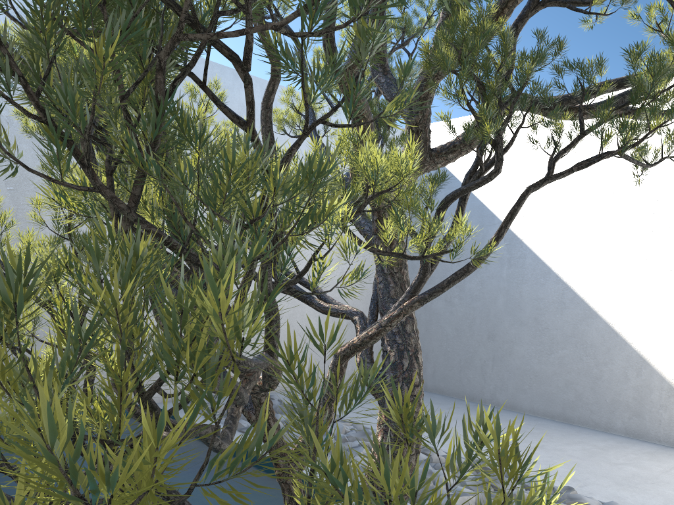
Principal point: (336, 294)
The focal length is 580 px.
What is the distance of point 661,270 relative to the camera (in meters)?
4.34

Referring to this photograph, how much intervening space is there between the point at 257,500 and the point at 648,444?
3.03 metres

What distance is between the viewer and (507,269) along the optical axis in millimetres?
5292

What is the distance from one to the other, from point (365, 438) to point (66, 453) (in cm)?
369

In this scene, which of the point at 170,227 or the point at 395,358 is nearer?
the point at 170,227

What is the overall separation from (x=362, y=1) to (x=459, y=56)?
3.47 ft

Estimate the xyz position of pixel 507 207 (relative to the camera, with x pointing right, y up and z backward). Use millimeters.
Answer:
(1555, 798, -5322)

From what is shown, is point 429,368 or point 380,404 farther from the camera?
point 429,368

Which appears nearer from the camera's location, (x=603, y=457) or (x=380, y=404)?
(x=380, y=404)

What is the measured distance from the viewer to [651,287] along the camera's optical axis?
439 centimetres

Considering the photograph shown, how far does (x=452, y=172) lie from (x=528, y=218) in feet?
3.28

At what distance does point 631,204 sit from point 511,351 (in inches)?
62.2

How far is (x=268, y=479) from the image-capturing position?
122 inches

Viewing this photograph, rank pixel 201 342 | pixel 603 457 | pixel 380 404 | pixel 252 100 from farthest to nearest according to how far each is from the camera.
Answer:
1. pixel 603 457
2. pixel 380 404
3. pixel 252 100
4. pixel 201 342

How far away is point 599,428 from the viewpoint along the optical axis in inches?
182

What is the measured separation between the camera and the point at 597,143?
4.73m

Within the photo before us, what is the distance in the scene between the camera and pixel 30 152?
3.86m

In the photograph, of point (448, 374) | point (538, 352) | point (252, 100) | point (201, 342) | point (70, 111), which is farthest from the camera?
point (448, 374)

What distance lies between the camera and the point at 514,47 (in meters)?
1.69

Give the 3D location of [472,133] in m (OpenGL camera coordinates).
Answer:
(0.34, 0.40, -1.46)

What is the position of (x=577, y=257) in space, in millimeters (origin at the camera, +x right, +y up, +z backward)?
(1990, 309, -4815)

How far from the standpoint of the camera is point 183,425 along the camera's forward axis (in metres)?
0.22

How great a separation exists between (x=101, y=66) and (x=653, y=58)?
1.48 meters
